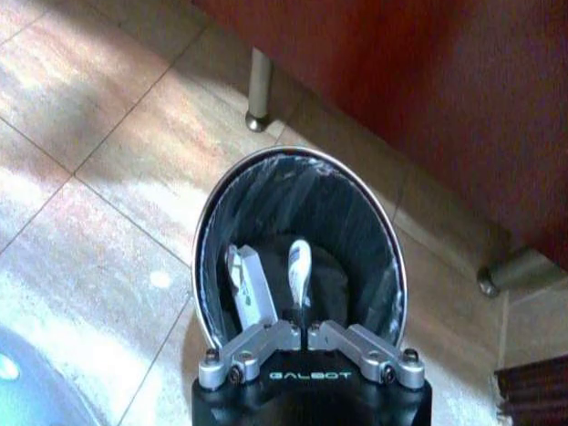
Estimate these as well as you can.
What is the direct line distance between the surface at column 401, row 192 and the surface at column 437, row 78? Measure in centimetres. Roughly is fine.
Answer: 35 centimeters
camera to the surface at column 437, row 78 distance pls
Measure in centimetres. Roughly is fine.
Answer: 42 centimeters
camera to the surface at column 444, row 200 distance pls
Measure in centimetres. Roughly is fine.
Answer: 76 centimeters
Tell me which of the surface at column 418, row 183 and the surface at column 115, row 153 is more distant from the lens.
Answer: the surface at column 418, row 183
how far is the surface at column 115, row 153 from the surface at column 204, row 74 in real life
Measure in centimetres. Roughly is fine.
Answer: 26 centimeters
The surface at column 108, row 72 — depth? Measure in centimetres. Roughly is fine.
Answer: 70 centimeters
Does the gap between the lens and the surface at column 401, row 192 exceed 180 centimeters? Write 1 for yes and 0 for no.
Answer: 0
